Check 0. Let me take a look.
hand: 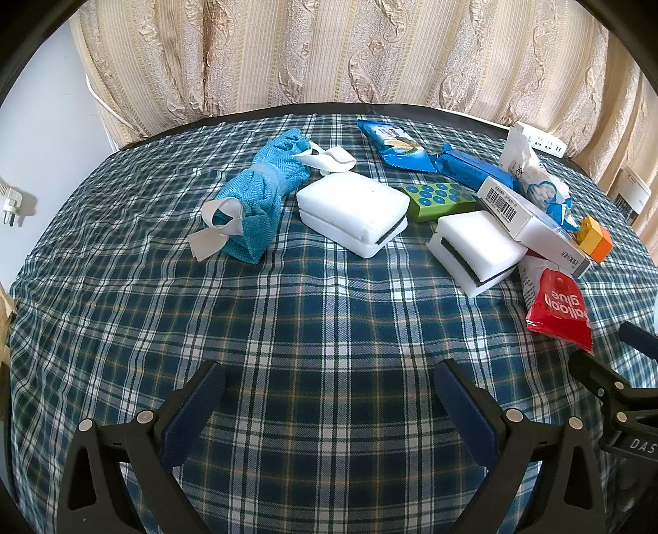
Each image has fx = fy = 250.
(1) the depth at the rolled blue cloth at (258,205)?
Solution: Approximately 0.135 meters.
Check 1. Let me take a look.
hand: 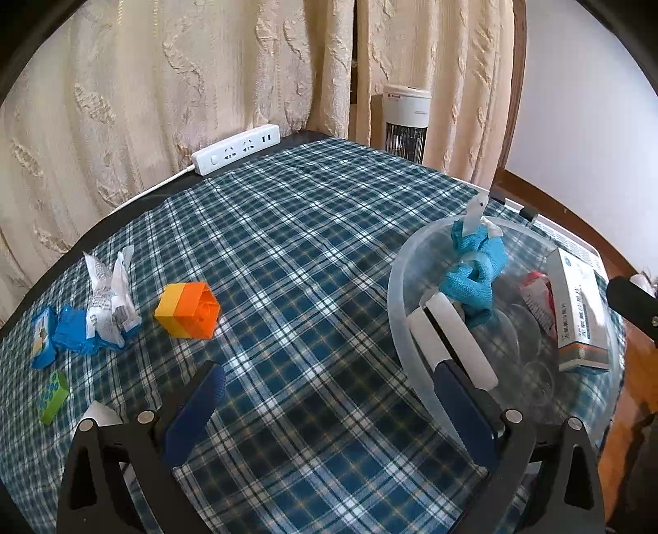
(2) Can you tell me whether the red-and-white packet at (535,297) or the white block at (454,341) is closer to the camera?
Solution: The white block.
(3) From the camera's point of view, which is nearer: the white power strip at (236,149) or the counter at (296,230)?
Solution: The counter.
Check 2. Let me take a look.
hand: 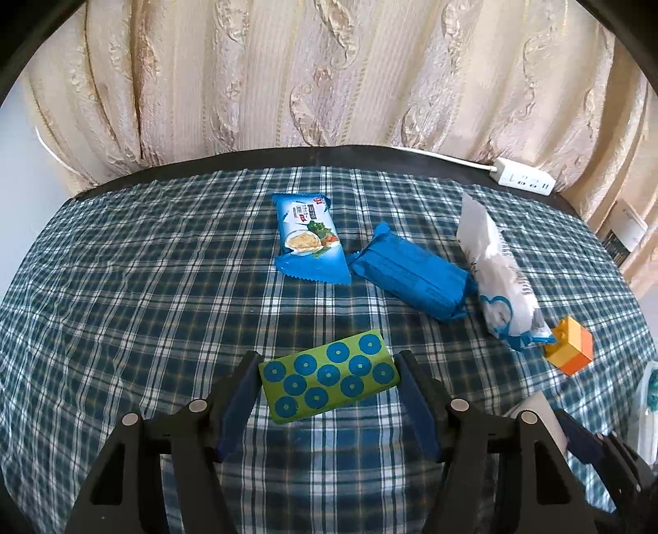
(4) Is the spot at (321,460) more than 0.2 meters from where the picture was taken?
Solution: No.
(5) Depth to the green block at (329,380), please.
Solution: Approximately 0.106 meters.
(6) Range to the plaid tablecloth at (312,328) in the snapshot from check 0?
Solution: Approximately 0.125 meters.
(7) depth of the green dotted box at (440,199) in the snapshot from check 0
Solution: Approximately 0.170 meters.
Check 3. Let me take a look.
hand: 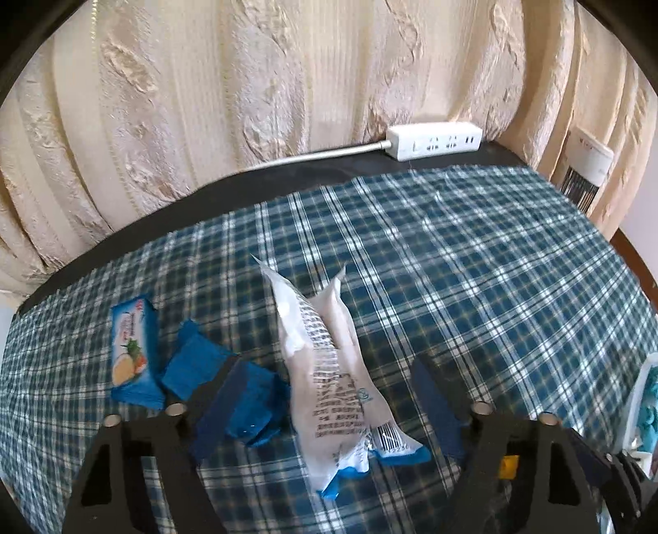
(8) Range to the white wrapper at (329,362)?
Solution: Approximately 0.117 meters.
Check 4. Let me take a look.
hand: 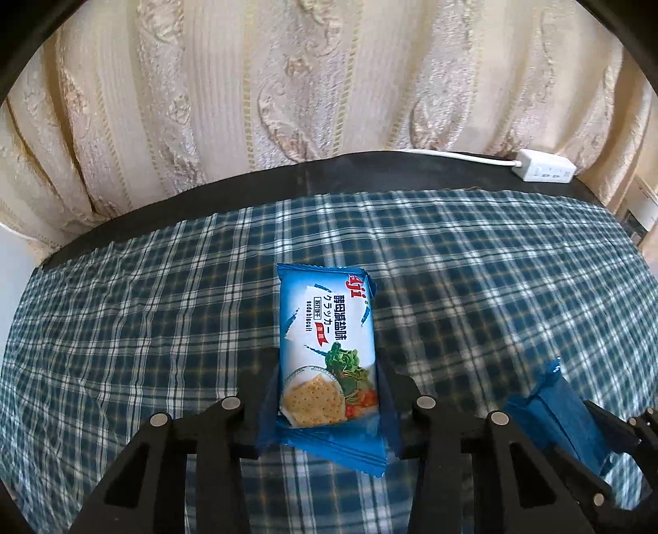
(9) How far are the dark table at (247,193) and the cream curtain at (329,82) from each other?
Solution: Approximately 0.149 meters.
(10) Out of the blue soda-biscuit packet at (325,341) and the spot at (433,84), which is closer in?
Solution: The blue soda-biscuit packet at (325,341).
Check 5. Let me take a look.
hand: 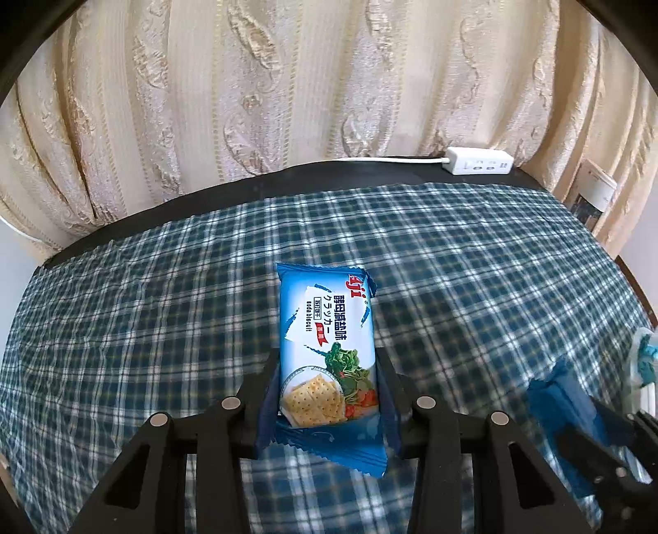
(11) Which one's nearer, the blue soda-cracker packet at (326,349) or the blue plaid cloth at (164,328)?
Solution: The blue soda-cracker packet.
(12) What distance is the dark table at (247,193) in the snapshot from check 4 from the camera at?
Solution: Approximately 0.250 meters.
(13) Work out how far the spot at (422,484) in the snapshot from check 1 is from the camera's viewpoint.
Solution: Approximately 0.107 meters.
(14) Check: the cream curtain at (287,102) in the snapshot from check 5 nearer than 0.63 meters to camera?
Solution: Yes.
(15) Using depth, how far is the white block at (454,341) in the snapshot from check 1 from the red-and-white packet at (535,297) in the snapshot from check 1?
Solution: Approximately 0.122 meters.
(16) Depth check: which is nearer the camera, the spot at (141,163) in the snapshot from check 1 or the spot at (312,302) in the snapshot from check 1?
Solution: The spot at (312,302) in the snapshot from check 1.
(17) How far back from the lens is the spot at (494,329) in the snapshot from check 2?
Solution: Approximately 0.148 meters.
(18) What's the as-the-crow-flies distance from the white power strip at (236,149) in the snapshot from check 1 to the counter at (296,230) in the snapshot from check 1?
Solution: Approximately 0.290 meters.
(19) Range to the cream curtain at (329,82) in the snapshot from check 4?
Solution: Approximately 0.194 meters.
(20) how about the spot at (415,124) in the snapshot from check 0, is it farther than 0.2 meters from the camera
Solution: Yes.
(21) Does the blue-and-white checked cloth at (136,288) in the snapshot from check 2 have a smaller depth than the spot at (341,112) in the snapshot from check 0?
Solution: Yes.
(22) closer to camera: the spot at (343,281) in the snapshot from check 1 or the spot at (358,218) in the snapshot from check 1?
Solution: The spot at (343,281) in the snapshot from check 1.
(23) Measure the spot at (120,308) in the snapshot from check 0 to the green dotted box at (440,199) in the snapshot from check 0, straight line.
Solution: Approximately 0.246 meters.
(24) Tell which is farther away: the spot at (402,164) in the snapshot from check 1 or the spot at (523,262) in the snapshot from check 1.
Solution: The spot at (402,164) in the snapshot from check 1.
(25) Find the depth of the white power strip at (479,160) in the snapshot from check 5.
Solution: Approximately 0.362 meters.
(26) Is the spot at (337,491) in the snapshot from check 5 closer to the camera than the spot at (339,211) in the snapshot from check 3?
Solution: Yes.
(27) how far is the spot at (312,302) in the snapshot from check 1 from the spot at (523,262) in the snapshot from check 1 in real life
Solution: Approximately 0.226 meters.
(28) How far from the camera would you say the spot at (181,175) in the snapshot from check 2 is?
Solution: Approximately 0.308 meters.
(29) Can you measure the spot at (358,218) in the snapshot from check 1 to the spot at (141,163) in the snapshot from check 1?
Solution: Approximately 0.398 meters.
